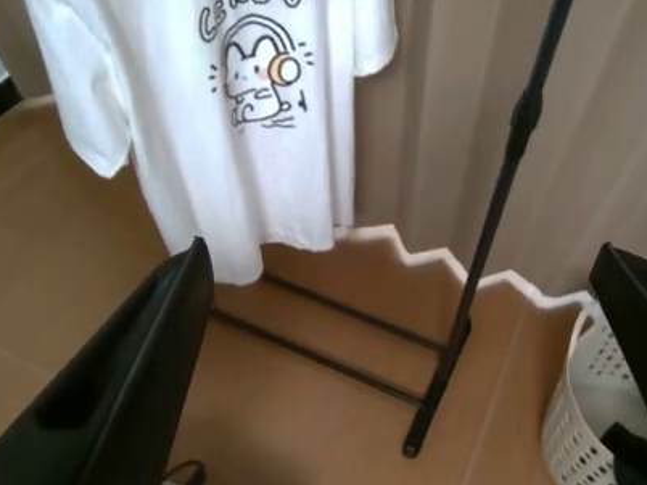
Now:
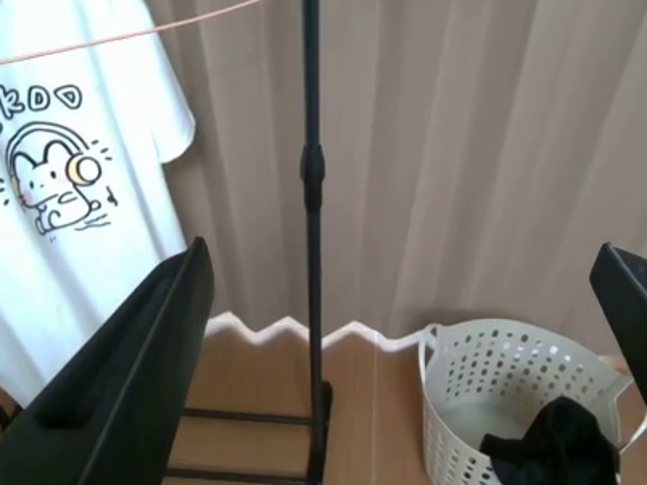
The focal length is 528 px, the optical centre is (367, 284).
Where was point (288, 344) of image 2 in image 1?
[440, 273]
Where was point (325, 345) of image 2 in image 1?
[480, 286]
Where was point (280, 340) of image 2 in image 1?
[433, 268]
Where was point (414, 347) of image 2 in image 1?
[571, 310]
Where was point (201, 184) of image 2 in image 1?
[400, 98]
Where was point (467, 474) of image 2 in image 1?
[583, 460]
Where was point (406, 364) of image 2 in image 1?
[555, 326]
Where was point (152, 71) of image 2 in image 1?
out of view
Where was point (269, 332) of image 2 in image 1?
[423, 257]
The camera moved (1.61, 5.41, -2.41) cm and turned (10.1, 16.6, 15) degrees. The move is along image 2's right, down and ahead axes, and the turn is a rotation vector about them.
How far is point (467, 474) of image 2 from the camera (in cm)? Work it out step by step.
In image 1: (583, 460)
Lens distortion: small
Without the rotation = (583, 460) rotated by (-10.1, -16.6, -15) degrees = (477, 507)
Parallax in y = 507 − 474 = 33 px
Pixels from centre = 507 − 284 = 223 px
Depth = (focal length × move down − pixels from centre × move ahead) / parallax = (528 × 5.41 − 223 × (-2.41)) / 33 = (2856.48 − (-537.43)) / 33 = 3393.91 / 33 = 102.8 cm
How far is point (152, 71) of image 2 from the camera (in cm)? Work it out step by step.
In image 1: out of view, so can't triangulate
Depth ≈ 78.2 cm
